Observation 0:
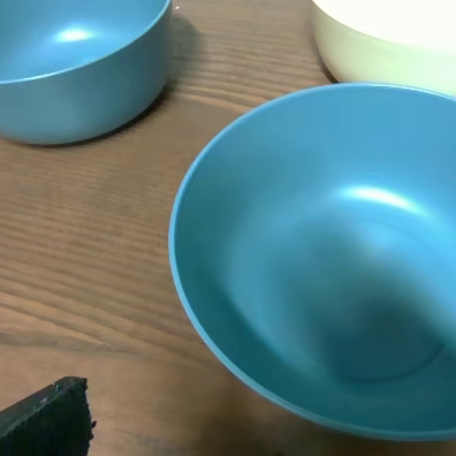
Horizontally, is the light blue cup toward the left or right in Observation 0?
Left
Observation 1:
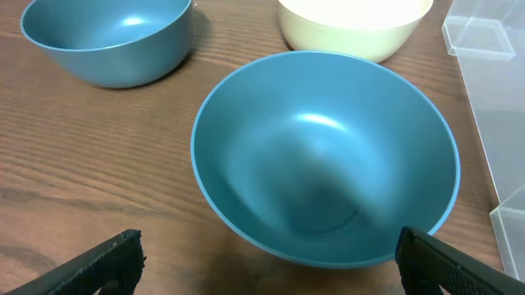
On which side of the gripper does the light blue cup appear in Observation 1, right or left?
Left
